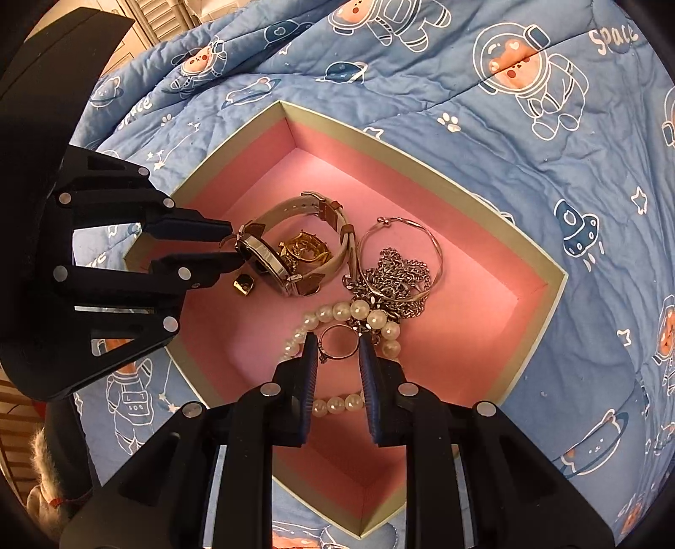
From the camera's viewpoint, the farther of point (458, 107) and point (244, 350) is point (458, 107).
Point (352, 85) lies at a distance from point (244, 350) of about 0.245 m.
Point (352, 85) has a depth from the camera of 0.203 m.
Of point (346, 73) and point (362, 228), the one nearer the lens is point (362, 228).
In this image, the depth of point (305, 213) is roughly 0.163 m.
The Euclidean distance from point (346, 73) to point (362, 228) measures 0.181 m.
